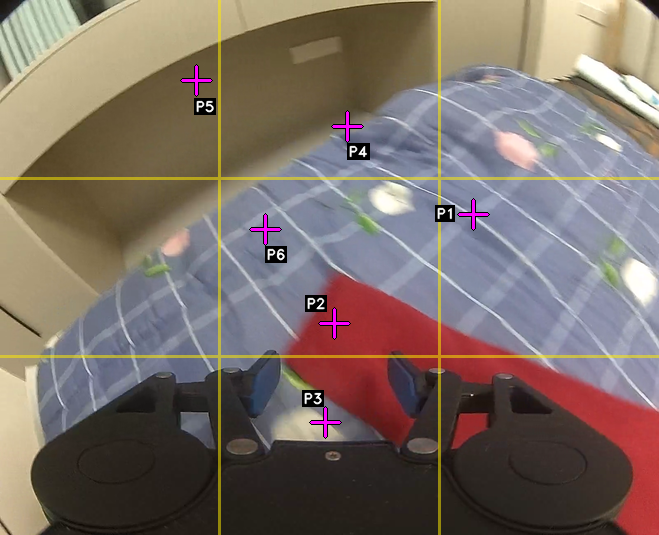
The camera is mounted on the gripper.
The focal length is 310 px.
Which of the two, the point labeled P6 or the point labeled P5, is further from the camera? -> point labeled P5
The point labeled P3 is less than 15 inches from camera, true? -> Yes.
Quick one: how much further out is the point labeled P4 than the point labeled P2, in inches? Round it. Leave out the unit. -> 43
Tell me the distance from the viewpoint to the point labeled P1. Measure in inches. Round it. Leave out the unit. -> 10
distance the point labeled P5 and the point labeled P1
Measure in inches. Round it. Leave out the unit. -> 45
